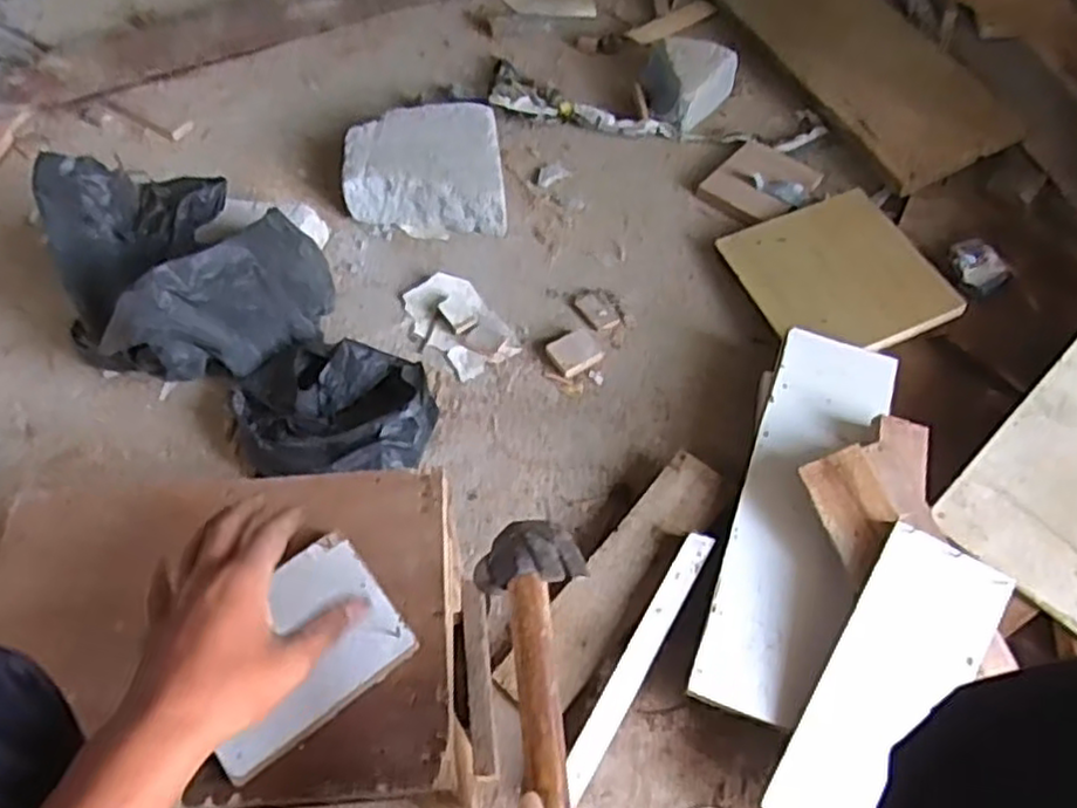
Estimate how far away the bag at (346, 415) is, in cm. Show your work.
Endpoints: (230, 413), (435, 399)
Physical size ≈ 21.7 cm
Size in pixels = sqrt((435 - 230)^2 + (413 - 399)^2) = 205 px
Focal length ≈ 800 px
Distance from the camera = focal length * physical size / size in pixels = 800 * 21.7 / 205 = 84.7 cm
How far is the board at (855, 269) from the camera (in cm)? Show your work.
Endpoints: (715, 240), (965, 308)
Physical size ≈ 30.6 cm
Size in pixels = sqrt((965 - 715)^2 + (308 - 240)^2) = 259 px
Distance from the camera = focal length * physical size / size in pixels = 800 * 30.6 / 259 = 94.5 cm
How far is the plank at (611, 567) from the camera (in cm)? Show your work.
Endpoints: (710, 467), (514, 702)
Physical size ≈ 28.8 cm
Size in pixels = sqrt((710 - 514)^2 + (702 - 467)^2) = 306 px
Distance from the camera = focal length * physical size / size in pixels = 800 * 28.8 / 306 = 75.3 cm
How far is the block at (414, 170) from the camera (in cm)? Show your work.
Endpoints: (341, 170), (502, 170)
Physical size ≈ 20.9 cm
Size in pixels = 502 - 341 = 161 px
Distance from the camera = focal length * physical size / size in pixels = 800 * 20.9 / 161 = 103.9 cm
